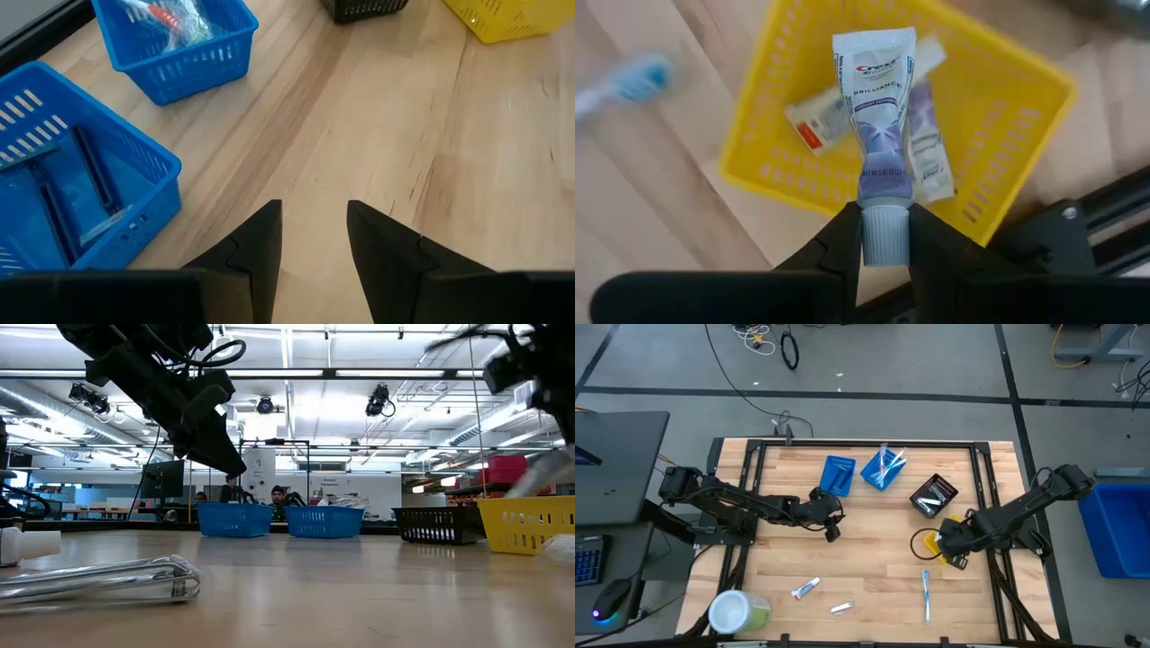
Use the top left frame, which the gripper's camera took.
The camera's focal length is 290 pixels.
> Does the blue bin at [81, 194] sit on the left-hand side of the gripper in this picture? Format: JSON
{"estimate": true}
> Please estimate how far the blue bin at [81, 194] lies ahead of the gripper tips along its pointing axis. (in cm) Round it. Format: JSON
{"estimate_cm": 10}
